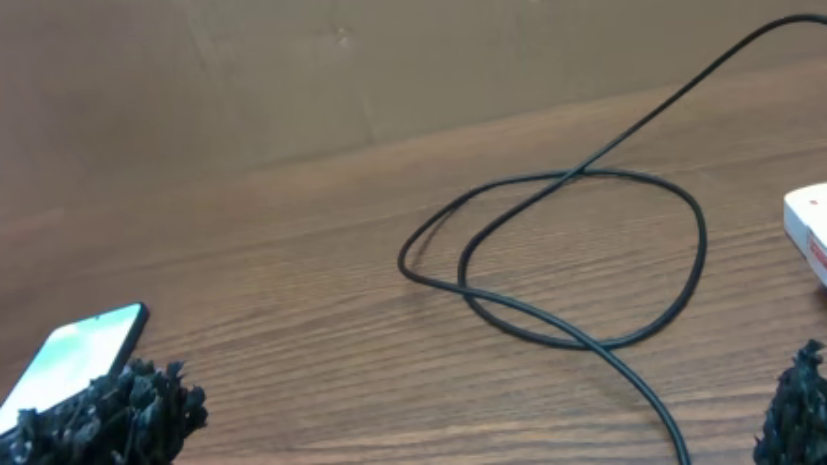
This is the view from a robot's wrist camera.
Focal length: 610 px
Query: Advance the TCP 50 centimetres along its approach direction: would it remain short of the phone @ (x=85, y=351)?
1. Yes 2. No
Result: 2
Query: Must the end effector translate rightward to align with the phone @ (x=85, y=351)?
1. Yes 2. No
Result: 2
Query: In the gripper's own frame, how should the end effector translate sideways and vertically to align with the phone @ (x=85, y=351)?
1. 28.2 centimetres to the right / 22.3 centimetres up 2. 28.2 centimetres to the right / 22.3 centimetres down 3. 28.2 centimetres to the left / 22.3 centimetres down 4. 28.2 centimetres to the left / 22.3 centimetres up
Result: 3
